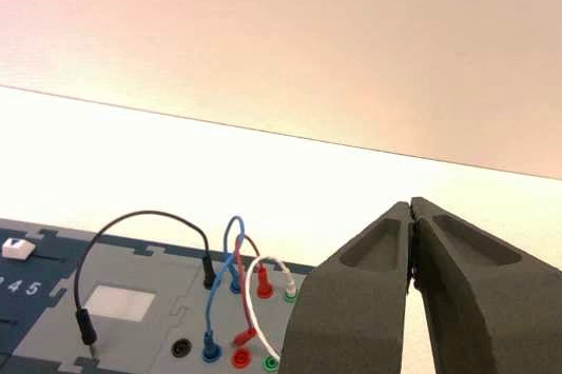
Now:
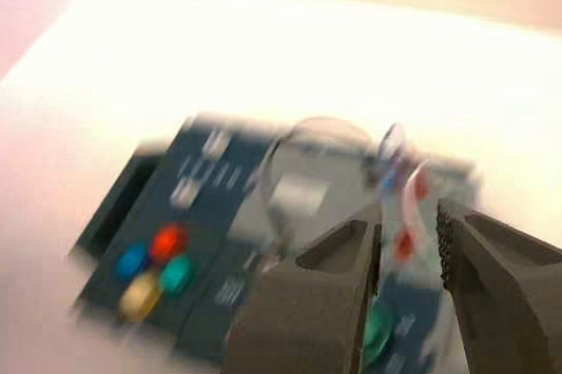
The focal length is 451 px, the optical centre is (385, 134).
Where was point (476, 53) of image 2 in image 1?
[330, 164]
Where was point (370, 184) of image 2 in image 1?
[208, 286]
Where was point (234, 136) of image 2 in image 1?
[48, 233]
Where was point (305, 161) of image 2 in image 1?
[128, 264]
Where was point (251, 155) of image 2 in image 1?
[65, 257]
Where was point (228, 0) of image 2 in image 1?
[70, 98]
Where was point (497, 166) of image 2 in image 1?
hidden
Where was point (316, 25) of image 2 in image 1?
[169, 130]
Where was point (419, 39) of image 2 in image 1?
[276, 149]
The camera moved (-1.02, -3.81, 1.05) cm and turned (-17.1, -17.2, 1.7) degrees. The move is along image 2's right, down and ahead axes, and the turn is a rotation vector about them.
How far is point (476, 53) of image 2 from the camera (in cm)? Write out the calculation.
Same point in image 1: (330, 164)
Lens distortion: small
Corrected for the turn = (330, 164) rotated by (17.1, 17.2, -1.7) degrees = (467, 26)
Parallax in y = 26 − 53 = -27 px
Pixels from centre = 26 − 134 = -108 px
Depth = (focal length × move down − pixels from centre × move ahead) ÷ parallax = (451 × (-3.81) − (-108) × 1.05) ÷ (-27) = (-1718.31 − (-113.4)) ÷ (-27) = -1604.91 ÷ (-27) = 59.4 cm
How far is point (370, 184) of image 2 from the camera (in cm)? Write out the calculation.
Same point in image 1: (208, 286)
Lens distortion: small
Corrected for the turn = (208, 286) rotated by (17.1, 17.2, -1.7) degrees = (360, 143)
Parallax in y = 143 − 184 = -41 px
Pixels from centre = 143 − 134 = 9 px
Depth = (focal length × move down − pixels from centre × move ahead) ÷ parallax = (451 × (-3.81) − 9 × 1.05) ÷ (-41) = (-1718.31 − 9.45) ÷ (-41) = -1727.76 ÷ (-41) = 42.1 cm
